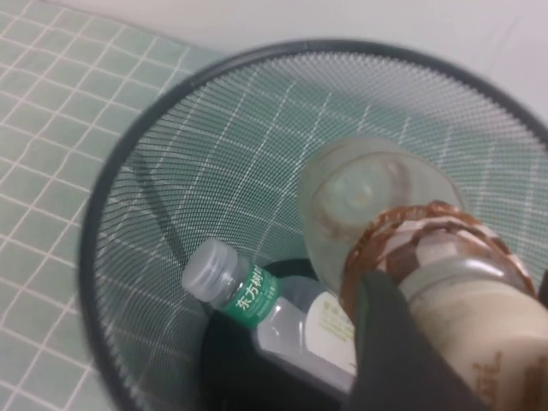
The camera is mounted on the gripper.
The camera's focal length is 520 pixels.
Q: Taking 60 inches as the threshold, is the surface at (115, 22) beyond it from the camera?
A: nope
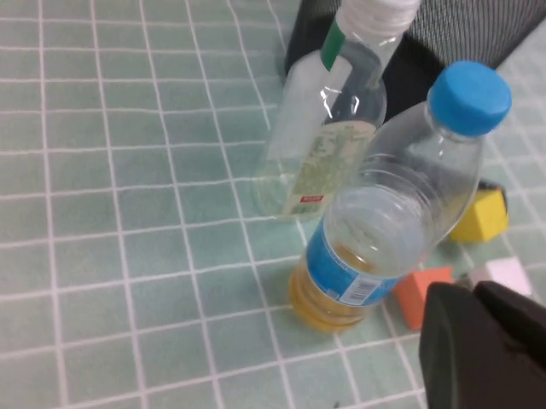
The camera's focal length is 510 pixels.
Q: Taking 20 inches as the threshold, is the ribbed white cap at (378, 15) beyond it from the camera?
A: nope
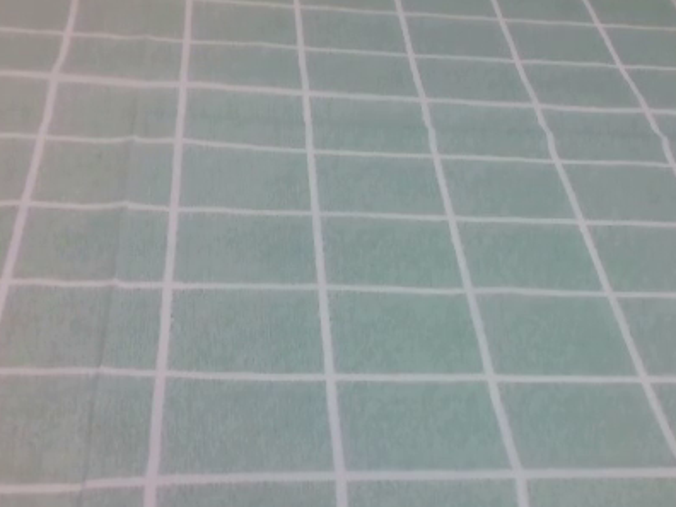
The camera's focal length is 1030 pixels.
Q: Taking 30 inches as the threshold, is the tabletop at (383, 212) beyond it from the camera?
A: nope
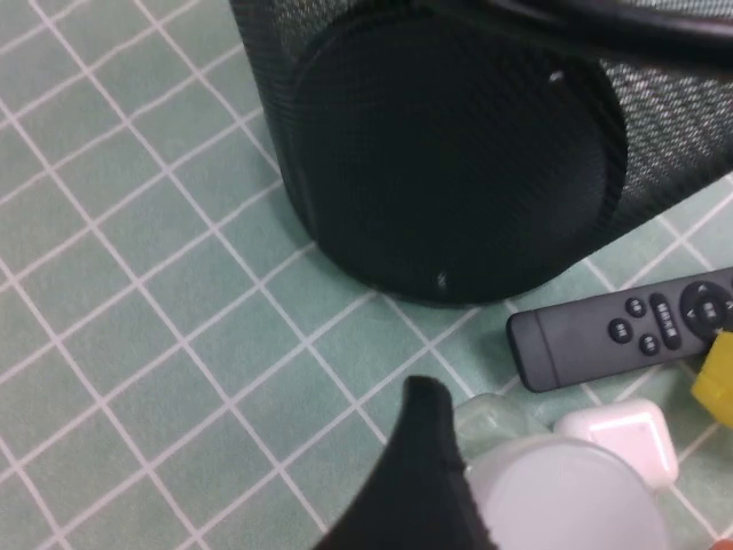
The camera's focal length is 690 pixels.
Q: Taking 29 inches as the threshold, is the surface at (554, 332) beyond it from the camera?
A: nope
